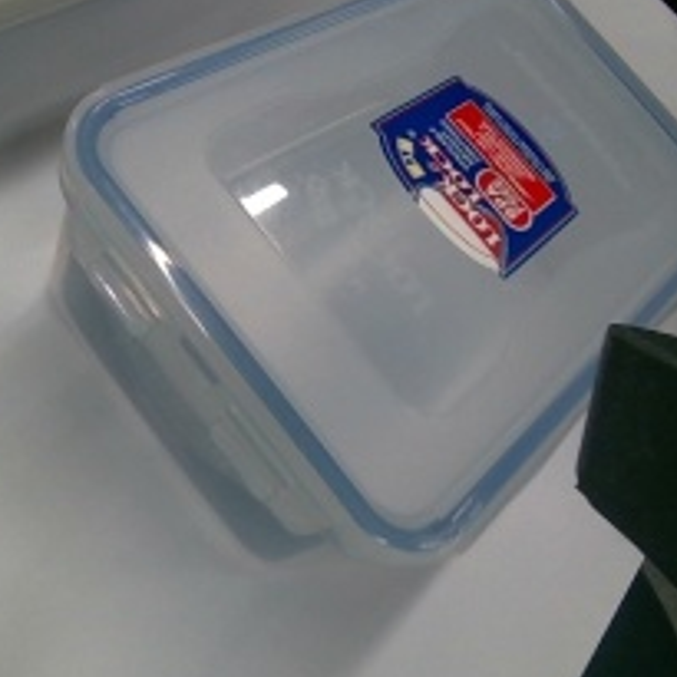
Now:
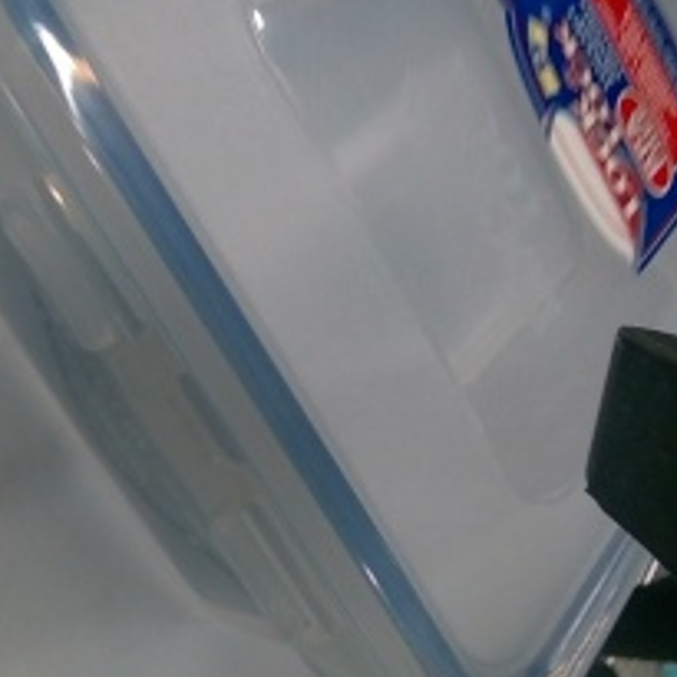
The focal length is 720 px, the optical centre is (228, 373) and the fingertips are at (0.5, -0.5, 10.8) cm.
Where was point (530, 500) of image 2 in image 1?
[427, 414]
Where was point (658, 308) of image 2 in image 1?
[530, 300]
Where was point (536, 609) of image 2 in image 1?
[440, 485]
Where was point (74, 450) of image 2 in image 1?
[153, 450]
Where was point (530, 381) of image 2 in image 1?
[417, 344]
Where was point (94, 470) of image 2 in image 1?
[167, 467]
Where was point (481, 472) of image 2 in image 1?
[384, 397]
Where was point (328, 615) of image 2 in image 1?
[283, 478]
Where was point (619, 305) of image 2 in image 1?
[492, 298]
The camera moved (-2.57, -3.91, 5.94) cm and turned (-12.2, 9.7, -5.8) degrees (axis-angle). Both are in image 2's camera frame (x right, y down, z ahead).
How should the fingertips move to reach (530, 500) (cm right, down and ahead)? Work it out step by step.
In image 1: (427, 414)
Lens distortion: small
Corrected for the turn = (427, 414) rotated by (12.2, -9.7, 5.8) degrees = (304, 274)
Shift in x = 304 − 530 = -226 px
Pixels from centre = 304 − 228 = 76 px
Depth = (focal length × move right − pixels from centre × move ahead) ÷ shift = (720 × (-2.57) − 76 × 5.94) ÷ (-226) = (-1850.4 − 451.44) ÷ (-226) = -2301.84 ÷ (-226) = 10.2 cm
Right of the camera = (x − centre x) × depth ÷ focal length = (530 − 228) × 10.2 ÷ 720 = 4.3 cm
Down from the camera = (y − centre y) × depth ÷ focal length = (500 − 373) × 10.2 ÷ 720 = 1.8 cm
From the fingertips = (right, down, depth) − fingertips = (4.3, 1.8, 10.2) − (0.5, -0.5, 10.8) = (3.8, 2.3, -0.6) cm
Would the fingertips close on that exact spot? no
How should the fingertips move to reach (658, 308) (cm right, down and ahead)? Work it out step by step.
In image 1: (530, 300)
Lens distortion: small
Corrected for the turn = (530, 300) rotated by (12.2, -9.7, 5.8) degrees = (417, 173)
Shift in x = 417 − 658 = -241 px
Pixels from centre = 417 − 228 = 189 px
Depth = (focal length × move right − pixels from centre × move ahead) ÷ shift = (720 × (-2.57) − 189 × 5.94) ÷ (-241) = (-1850.4 − 1122.66) ÷ (-241) = -2973.06 ÷ (-241) = 12.3 cm
Right of the camera = (x − centre x) × depth ÷ focal length = (658 − 228) × 12.3 ÷ 720 = 7.3 cm
Down from the camera = (y − centre y) × depth ÷ focal length = (308 − 373) × 12.3 ÷ 720 = -1.1 cm
From the fingertips = (right, down, depth) − fingertips = (7.3, -1.1, 12.3) − (0.5, -0.5, 10.8) = (6.8, -0.6, 1.5) cm
Would the fingertips close on that exact spot? no
